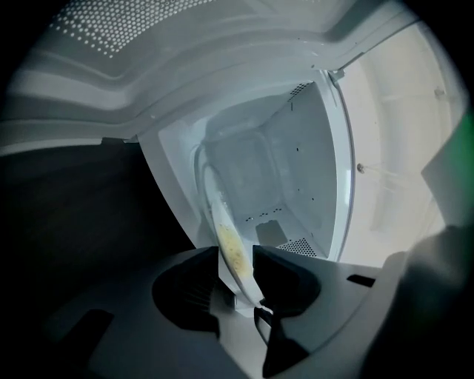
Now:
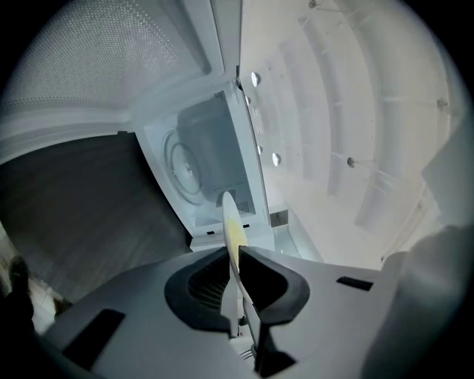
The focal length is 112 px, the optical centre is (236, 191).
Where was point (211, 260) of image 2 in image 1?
on the gripper
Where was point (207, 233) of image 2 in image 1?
hidden
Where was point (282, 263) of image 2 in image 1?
on the gripper
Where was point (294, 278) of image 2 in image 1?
on the gripper
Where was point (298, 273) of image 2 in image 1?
on the gripper
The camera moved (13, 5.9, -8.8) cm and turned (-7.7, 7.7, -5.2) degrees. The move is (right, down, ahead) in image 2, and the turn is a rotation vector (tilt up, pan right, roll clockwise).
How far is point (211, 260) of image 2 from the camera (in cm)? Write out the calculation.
Same point in image 1: it moves with the camera, so can't triangulate
Depth ≈ 8.2 cm
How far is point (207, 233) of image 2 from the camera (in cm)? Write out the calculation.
Same point in image 1: hidden, so can't triangulate
Depth ≈ 31.4 cm
